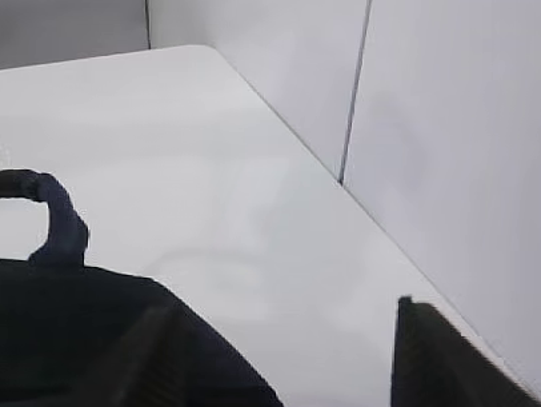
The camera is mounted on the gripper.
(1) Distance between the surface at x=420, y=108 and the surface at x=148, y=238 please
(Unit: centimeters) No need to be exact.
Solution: 24
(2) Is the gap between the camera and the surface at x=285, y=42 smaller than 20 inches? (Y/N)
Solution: N
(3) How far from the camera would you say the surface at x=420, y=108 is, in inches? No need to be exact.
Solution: 19
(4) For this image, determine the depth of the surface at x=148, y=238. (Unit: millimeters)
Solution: 542
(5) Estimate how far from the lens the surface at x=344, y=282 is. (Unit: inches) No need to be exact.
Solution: 20
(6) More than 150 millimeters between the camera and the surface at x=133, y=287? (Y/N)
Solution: Y
